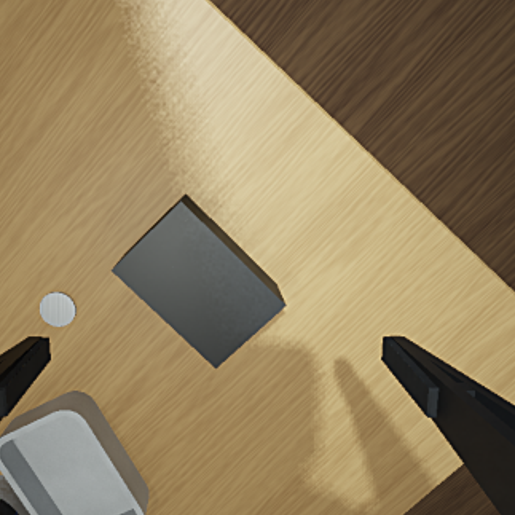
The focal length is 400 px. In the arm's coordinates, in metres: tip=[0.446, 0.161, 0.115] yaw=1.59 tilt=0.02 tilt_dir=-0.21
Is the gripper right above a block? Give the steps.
Block: pixel (200, 281)
Where the gripper would land: (214, 256)
Offset right in the image ≈ -0.007 m
Offset up in the image ≈ -0.013 m
Image right, in the arm's axes = (cos(yaw), sin(yaw)) = (cos(1.59), sin(1.59)) = (-0.019, 1.000)
Image up, in the arm's axes = (-sin(yaw), cos(yaw)) = (-1.000, -0.019)
Move = offset right × image right + offset up × image up = -0.007 × (-0.019, 1.000) + (-0.013) × (-1.000, -0.019) = (0.013, -0.007) m
Goal = tip + move = (0.446, 0.161) + (0.013, -0.007) = (0.459, 0.154) m
Length of the move = √(0.013² + (-0.007)²) = 0.015 m
Lined up (within 0.02 m)? 0.015 < 0.02, so yes
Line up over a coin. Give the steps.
Coin: pixel (58, 308)
Where the gripper would land: (214, 256)
Offset right in the image ≈ -0.097 m
Offset up in the image ≈ -0.041 m
Image right, in the arm's axes = (cos(yaw), sin(yaw)) = (cos(1.59), sin(1.59)) = (-0.019, 1.000)
Image up, in the arm's axes = (-sin(yaw), cos(yaw)) = (-1.000, -0.019)
Move = offset right × image right + offset up × image up = -0.097 × (-0.019, 1.000) + (-0.041) × (-1.000, -0.019) = (0.043, -0.096) m
Goal = tip + move = (0.446, 0.161) + (0.043, -0.096) = (0.489, 0.065) m
Length of the move = √(0.043² + (-0.096)²) = 0.105 m
Already lined up (within 0.02 m)? 0.105 ≥ 0.02, so no
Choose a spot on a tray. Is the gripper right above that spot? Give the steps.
Tray: pixel (70, 463)
Where the gripper would land: (214, 256)
Offset right in the image ≈ -0.097 m
Offset up in the image ≈ -0.150 m
Image right, in the arm's axes = (cos(yaw), sin(yaw)) = (cos(1.59), sin(1.59)) = (-0.019, 1.000)
Image up, in the arm's axes = (-sin(yaw), cos(yaw)) = (-1.000, -0.019)
Move = offset right × image right + offset up × image up = -0.097 × (-0.019, 1.000) + (-0.150) × (-1.000, -0.019) = (0.152, -0.094) m
Goal = tip + move = (0.446, 0.161) + (0.152, -0.094) = (0.598, 0.067) m
Length of the move = √(0.152² + (-0.094)²) = 0.179 m
Lined up (within 0.02 m)? 0.179 ≥ 0.02, so no
